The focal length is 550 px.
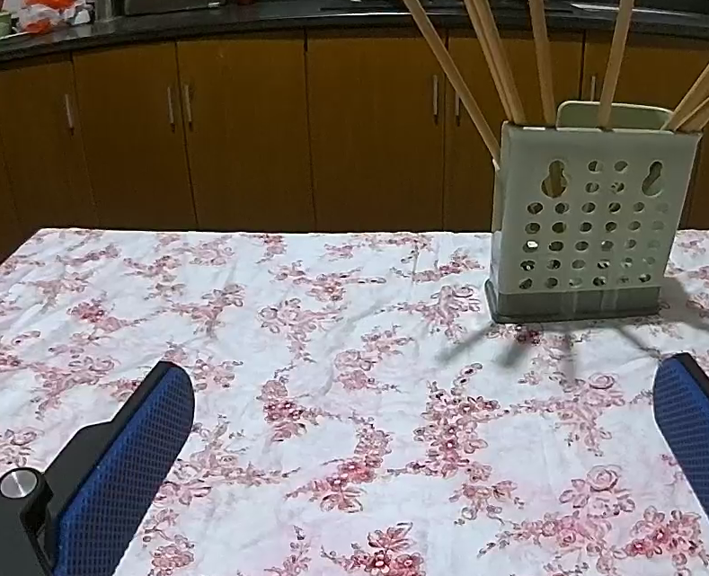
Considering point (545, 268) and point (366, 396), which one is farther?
point (545, 268)

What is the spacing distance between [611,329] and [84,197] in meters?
1.75

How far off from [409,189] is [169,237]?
1.13 meters

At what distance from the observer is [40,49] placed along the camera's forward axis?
1446mm

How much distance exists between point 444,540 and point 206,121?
149.0cm

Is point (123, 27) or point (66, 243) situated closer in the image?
point (66, 243)

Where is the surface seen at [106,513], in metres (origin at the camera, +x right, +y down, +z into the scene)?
(-0.044, 0.040, 0.085)

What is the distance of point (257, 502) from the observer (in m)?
0.26

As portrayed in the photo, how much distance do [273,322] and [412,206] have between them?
4.117 ft

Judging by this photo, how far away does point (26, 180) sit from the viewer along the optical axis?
168.5 cm

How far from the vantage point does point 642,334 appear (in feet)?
1.18

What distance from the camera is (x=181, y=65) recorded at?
143.9 centimetres

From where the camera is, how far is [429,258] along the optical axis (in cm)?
46.9

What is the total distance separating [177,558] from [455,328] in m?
0.24

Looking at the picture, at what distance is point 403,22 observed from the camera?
133.0 cm

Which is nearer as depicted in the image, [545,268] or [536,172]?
[536,172]

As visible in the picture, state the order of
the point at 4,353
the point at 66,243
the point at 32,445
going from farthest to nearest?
the point at 66,243 → the point at 4,353 → the point at 32,445

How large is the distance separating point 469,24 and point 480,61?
0.346 ft

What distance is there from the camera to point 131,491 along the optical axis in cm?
9.4

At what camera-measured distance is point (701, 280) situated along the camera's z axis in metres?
0.41

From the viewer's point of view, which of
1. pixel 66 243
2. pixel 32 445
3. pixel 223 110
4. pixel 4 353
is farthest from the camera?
pixel 223 110

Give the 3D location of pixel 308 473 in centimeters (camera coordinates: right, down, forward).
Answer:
(-2.6, 9.8, 28.1)

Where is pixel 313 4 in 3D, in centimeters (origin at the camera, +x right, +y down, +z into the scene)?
(-14.9, -87.5, 157.5)
